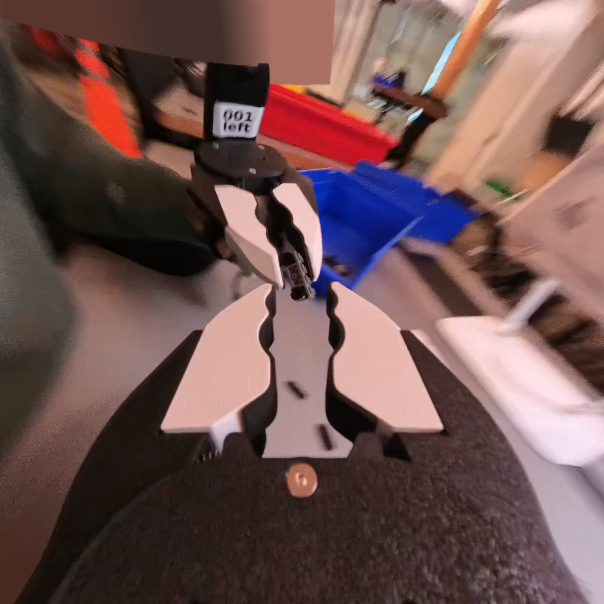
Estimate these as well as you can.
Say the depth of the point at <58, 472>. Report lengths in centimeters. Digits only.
16.7
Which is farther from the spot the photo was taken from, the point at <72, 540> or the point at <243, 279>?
point at <243, 279>
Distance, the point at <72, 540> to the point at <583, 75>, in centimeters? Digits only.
618.9
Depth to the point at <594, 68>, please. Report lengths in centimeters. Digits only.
348.9
